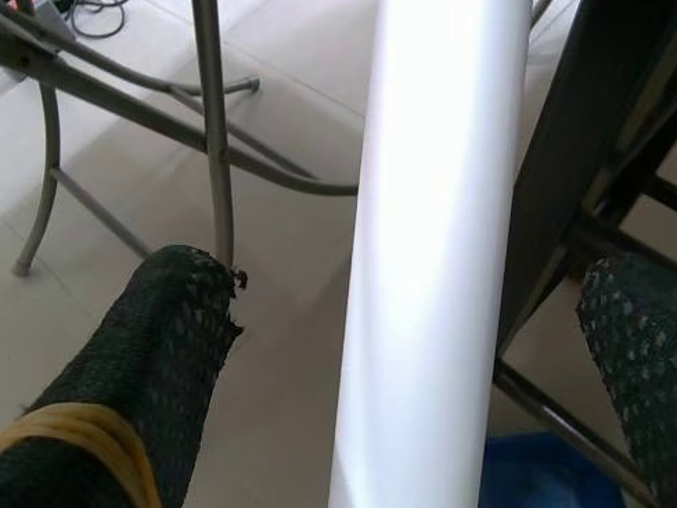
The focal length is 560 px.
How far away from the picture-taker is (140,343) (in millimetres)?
68

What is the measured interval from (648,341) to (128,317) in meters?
0.071

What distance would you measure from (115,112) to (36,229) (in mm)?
532

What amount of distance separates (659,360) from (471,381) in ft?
0.128

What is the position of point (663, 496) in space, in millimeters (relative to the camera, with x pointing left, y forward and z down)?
(-42, 71, 32)

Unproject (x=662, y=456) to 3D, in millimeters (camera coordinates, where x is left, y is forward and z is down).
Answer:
(-43, 72, 27)

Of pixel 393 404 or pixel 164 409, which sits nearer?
pixel 164 409

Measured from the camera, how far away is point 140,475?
0.062m

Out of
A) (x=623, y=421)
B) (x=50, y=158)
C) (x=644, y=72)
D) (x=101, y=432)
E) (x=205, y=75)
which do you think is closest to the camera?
(x=101, y=432)

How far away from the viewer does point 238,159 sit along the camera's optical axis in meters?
0.675

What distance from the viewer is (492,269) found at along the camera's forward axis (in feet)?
0.364

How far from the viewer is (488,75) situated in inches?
4.50

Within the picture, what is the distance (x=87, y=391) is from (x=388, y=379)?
5.8 cm

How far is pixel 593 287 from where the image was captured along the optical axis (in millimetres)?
95

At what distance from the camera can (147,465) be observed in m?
0.063

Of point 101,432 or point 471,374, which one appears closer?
point 101,432

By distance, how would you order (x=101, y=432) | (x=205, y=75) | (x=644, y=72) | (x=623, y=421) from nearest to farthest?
(x=101, y=432)
(x=623, y=421)
(x=644, y=72)
(x=205, y=75)

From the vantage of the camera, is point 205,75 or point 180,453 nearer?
point 180,453

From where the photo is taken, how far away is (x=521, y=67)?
12.5cm

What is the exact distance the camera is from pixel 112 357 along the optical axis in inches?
2.60

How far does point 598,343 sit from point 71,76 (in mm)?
492

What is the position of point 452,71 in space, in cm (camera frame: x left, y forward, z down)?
(-2.3, 11.2, -3.7)
